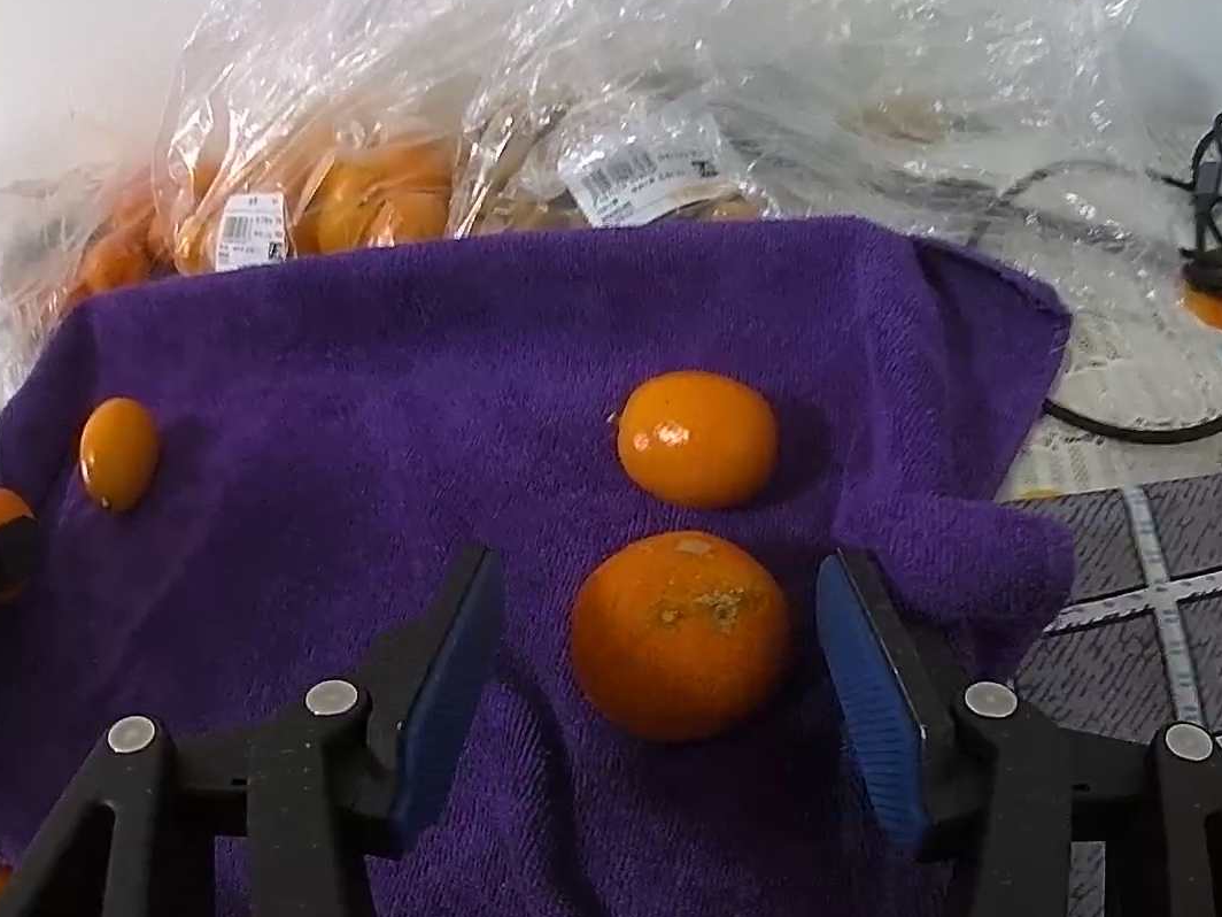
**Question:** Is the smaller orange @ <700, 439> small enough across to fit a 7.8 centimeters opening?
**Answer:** yes

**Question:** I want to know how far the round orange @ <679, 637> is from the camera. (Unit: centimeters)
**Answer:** 11.6 centimeters

